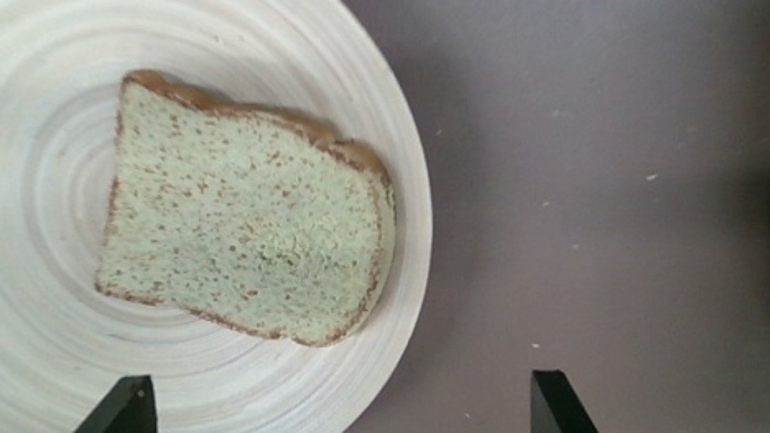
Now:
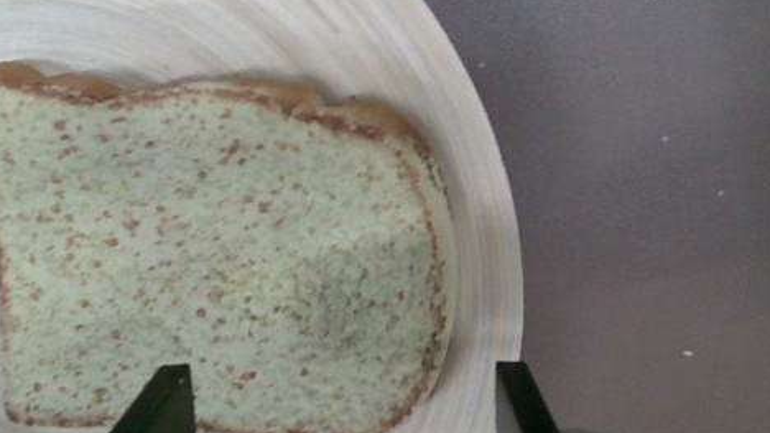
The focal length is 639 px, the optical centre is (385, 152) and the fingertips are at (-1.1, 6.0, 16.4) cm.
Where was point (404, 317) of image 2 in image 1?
[353, 276]
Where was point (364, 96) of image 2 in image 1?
[359, 140]
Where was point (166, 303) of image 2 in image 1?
[212, 238]
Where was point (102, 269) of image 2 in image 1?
[178, 209]
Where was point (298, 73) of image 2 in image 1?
[322, 116]
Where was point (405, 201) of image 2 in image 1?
[368, 209]
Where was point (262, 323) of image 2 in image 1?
[268, 262]
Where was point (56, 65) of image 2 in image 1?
[174, 77]
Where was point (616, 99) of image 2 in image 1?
[520, 172]
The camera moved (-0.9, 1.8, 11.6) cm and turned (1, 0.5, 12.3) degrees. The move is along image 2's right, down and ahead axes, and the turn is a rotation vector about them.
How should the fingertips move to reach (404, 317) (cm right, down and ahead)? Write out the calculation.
In image 1: (353, 276)
Lens distortion: small
With the camera's turn undone = (353, 276) rotated by (-1, -0.5, -12.3) degrees = (376, 292)
Disparity in x = 376 - 404 = -28 px
Pixels from centre = 376 - 385 = -9 px
Depth = (focal length * move right - pixels from centre * move ahead) / disparity = (639 * (-0.9) - (-9) * 11.6) / (-28) = (-575.1 - (-104.4)) / (-28) = -470.7 / (-28) = 16.8 cm
Right of the camera = (x - centre x) * depth / focal length = (404 - 385) * 16.8 / 639 = 0.5 cm
Down from the camera = (y - centre y) * depth / focal length = (317 - 152) * 16.8 / 639 = 4.3 cm
From the fingertips = (right, down, depth) - fingertips = (0.5, 4.3, 16.8) - (-1.1, 6.0, 16.4) = (1.6, -1.7, 0.4) cm
If I closed now, would that point be between the fingertips? maybe
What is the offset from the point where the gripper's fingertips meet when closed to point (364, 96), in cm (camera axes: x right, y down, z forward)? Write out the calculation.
In image 1: (359, 140)
Lens distortion: small
With the camera's turn undone = (359, 140) rotated by (-1, -0.5, -12.3) degrees = (353, 157)
Disparity in y = 157 - 96 = 61 px
Pixels from centre = 157 - 152 = 5 px
Depth = (focal length * move down - pixels from centre * move ahead) / disparity = (639 * 1.8 - 5 * 11.6) / 61 = (1150.2 - 58) / 61 = 1092.2 / 61 = 17.9 cm
Right of the camera = (x - centre x) * depth / focal length = (364 - 385) * 17.9 / 639 = -0.6 cm
Down from the camera = (y - centre y) * depth / focal length = (96 - 152) * 17.9 / 639 = -1.6 cm
From the fingertips = (right, down, depth) - fingertips = (-0.6, -1.6, 17.9) - (-1.1, 6.0, 16.4) = (0.5, -7.6, 1.5) cm
If I closed now, would that point be between the fingertips? no
